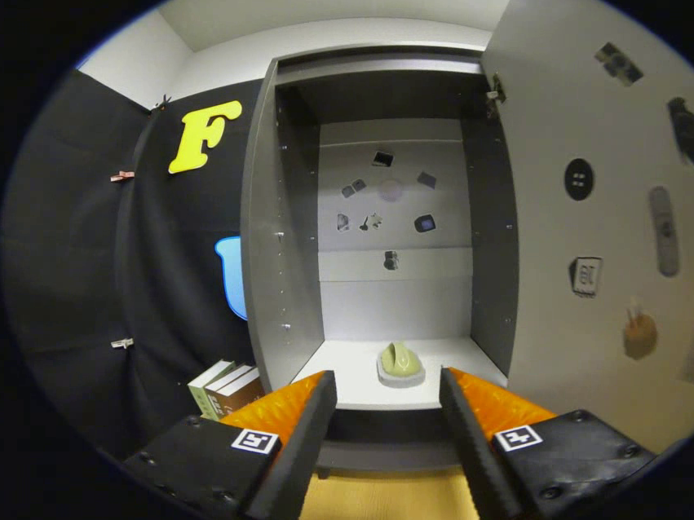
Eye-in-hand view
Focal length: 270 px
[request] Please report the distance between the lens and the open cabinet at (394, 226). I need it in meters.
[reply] That's 0.601 meters.
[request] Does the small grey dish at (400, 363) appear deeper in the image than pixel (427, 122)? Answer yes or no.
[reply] No.
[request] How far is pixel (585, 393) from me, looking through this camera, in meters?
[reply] Around 0.133 meters.
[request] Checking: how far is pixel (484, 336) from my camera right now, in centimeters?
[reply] 46.4 centimeters or so.
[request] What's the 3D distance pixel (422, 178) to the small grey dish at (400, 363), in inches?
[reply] Straight line: 18.3 inches.
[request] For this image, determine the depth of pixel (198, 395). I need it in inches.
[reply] Pixel (198, 395) sits about 17.1 inches away.
